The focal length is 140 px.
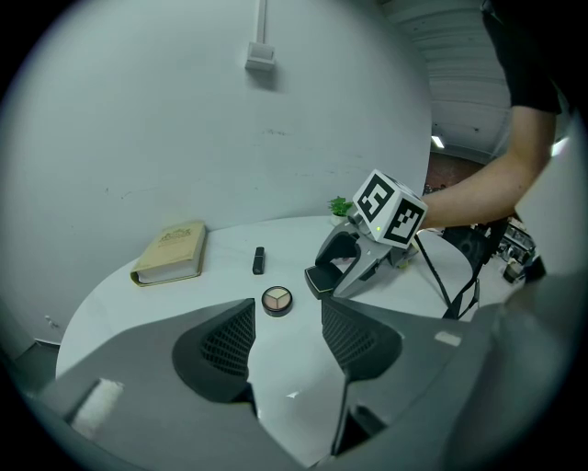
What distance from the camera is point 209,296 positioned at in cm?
22.0

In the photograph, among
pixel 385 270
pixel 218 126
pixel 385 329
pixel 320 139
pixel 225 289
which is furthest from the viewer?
pixel 320 139

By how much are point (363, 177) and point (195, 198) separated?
2.620 ft

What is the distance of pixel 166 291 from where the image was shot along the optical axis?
0.215 metres

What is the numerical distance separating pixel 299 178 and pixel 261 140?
0.201m

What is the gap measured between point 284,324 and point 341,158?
665 millimetres

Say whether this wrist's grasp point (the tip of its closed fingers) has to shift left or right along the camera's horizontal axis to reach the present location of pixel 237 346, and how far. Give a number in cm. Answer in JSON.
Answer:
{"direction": "left", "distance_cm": 4.0}

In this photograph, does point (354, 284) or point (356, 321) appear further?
point (354, 284)

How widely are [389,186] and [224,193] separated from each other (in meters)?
0.444

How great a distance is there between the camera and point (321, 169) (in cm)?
55.1

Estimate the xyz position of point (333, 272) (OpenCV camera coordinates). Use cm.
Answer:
(8.3, 7.6, 25.4)

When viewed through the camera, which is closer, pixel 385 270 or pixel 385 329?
pixel 385 329

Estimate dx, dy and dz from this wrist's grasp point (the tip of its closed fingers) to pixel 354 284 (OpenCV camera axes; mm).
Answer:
(88, 24, 82)

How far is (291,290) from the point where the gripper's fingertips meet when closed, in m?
0.143

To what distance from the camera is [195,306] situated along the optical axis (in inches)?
7.77

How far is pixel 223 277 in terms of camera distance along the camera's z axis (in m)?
0.266

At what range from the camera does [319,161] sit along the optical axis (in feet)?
1.744

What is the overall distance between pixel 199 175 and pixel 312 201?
1.460ft

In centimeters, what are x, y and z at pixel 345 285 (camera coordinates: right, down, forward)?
(8.4, 7.9, 19.4)

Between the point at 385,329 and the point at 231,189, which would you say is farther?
the point at 231,189

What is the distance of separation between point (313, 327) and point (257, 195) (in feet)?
1.421

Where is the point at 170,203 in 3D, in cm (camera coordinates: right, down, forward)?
(-37.9, -9.4, 35.0)

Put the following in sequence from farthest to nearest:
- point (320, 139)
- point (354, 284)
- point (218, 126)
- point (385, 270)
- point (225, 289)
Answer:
point (320, 139) → point (218, 126) → point (385, 270) → point (225, 289) → point (354, 284)

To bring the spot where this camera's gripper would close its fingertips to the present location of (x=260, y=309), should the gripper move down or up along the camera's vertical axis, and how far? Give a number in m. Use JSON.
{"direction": "down", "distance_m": 0.071}

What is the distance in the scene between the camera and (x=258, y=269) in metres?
0.270

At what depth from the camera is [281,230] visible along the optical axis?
459 millimetres

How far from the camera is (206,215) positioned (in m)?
0.421
